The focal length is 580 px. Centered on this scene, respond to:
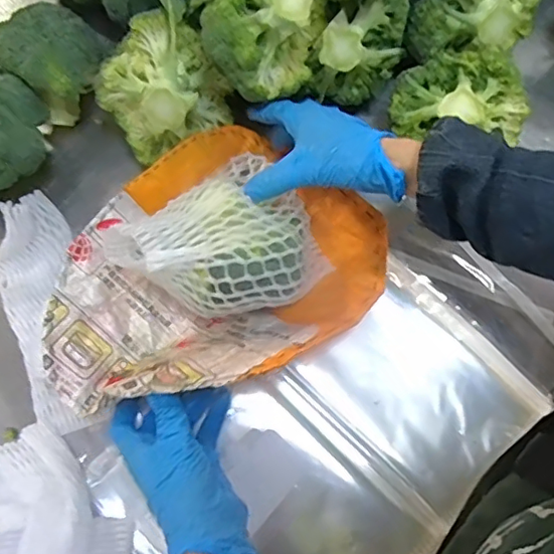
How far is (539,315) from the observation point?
0.56m

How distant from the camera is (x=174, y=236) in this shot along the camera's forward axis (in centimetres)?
44.8

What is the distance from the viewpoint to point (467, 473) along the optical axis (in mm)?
504

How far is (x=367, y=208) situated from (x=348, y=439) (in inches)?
8.73

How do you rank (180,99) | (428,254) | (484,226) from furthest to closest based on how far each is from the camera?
(428,254)
(180,99)
(484,226)

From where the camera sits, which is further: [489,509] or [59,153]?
[59,153]

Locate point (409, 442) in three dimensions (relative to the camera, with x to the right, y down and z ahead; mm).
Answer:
(119, 149, 517)

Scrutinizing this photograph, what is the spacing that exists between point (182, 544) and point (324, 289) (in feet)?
0.82

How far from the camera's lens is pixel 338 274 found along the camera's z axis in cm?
53.7

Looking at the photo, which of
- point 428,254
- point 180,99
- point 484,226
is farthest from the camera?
point 428,254

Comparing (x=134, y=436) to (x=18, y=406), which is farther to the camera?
(x=18, y=406)

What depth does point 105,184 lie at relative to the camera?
0.60 m

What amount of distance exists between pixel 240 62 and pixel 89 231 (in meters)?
0.20

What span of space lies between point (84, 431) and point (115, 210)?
0.669 ft

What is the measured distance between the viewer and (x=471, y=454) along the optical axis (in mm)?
508

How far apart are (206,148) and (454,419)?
34.0 centimetres

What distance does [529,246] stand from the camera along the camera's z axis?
0.39 m

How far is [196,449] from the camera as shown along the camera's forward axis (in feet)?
1.34

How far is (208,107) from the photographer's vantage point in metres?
0.58

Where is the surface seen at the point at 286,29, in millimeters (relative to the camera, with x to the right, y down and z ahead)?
(8, -208, 485)

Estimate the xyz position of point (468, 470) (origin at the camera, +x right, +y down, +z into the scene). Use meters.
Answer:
(0.168, 0.170, 0.504)

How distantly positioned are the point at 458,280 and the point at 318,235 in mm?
145

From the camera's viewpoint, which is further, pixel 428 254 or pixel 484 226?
pixel 428 254
